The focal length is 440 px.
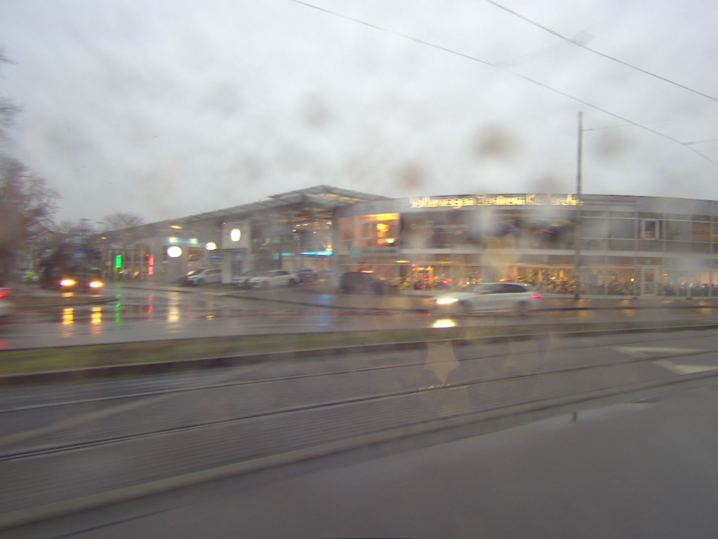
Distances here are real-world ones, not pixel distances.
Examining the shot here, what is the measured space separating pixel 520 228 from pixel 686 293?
13.3 metres

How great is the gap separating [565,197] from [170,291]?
45849 mm

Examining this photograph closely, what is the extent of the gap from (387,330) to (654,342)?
5.71m

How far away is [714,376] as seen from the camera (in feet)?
21.2

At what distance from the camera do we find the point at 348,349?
8086 mm

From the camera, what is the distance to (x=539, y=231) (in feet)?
103

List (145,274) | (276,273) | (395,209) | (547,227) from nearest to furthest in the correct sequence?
(547,227) → (395,209) → (276,273) → (145,274)

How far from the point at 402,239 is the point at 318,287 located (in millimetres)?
7779

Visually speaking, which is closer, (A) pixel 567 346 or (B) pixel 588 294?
(A) pixel 567 346

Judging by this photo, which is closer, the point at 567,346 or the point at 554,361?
the point at 554,361

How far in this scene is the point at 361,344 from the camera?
8.21m

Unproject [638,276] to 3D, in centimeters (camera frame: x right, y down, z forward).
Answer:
(2024, 44, 3129)

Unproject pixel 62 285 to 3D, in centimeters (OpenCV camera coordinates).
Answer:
(-2053, 109, 3131)

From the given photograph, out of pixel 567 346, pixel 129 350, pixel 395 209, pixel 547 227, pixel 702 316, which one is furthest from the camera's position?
pixel 395 209

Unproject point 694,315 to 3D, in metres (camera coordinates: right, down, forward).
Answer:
(11.61, 1.55, 14.91)

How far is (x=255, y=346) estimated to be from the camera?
765 cm

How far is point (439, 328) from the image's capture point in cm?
1037

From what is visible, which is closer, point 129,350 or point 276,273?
point 129,350

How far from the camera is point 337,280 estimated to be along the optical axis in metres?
39.2

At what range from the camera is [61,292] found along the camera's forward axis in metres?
26.0

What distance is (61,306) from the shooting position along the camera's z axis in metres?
31.4

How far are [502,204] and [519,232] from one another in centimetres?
230

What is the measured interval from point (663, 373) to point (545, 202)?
27137 mm
